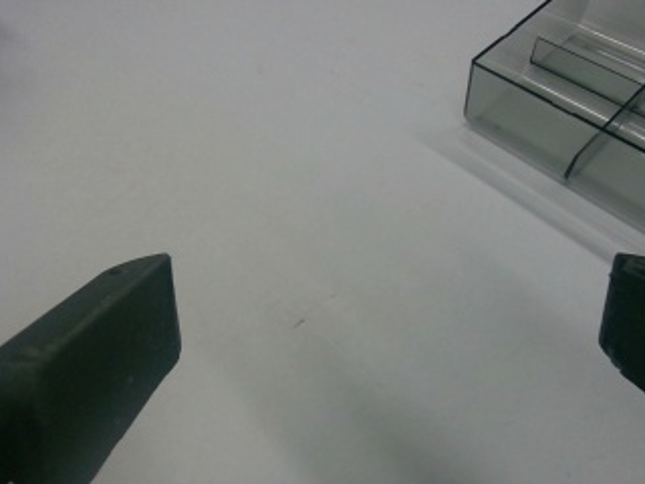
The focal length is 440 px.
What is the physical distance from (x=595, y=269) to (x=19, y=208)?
0.291m

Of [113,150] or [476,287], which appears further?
[113,150]

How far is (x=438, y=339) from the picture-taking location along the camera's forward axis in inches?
7.01

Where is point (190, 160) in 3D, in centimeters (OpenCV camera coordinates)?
(-7.3, -4.5, 24.8)

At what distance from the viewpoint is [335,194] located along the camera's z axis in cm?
22.3

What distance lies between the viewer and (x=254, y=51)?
0.964ft

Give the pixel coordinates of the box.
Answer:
[631, 132]

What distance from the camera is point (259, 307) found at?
0.196 m

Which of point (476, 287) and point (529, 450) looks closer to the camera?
point (529, 450)

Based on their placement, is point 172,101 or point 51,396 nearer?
point 51,396

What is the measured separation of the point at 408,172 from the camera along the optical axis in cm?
22.5

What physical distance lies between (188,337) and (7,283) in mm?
101

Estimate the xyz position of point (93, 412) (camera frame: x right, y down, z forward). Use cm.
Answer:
(-3.4, 2.5, 6.7)

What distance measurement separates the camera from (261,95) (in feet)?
0.886

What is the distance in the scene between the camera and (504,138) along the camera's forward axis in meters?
0.216

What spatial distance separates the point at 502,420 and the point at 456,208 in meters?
0.097

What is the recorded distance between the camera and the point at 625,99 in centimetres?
21.4

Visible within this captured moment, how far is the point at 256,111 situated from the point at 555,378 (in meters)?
0.208
